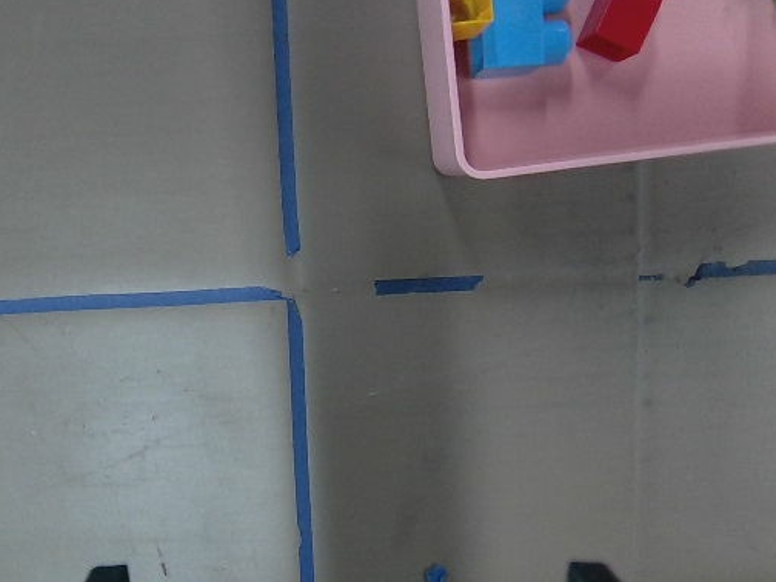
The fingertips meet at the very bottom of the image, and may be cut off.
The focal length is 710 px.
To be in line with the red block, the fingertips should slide 7.4 inches right.
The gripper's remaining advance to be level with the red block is 12.0 inches.
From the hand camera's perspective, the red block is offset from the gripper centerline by 8.5 inches up.
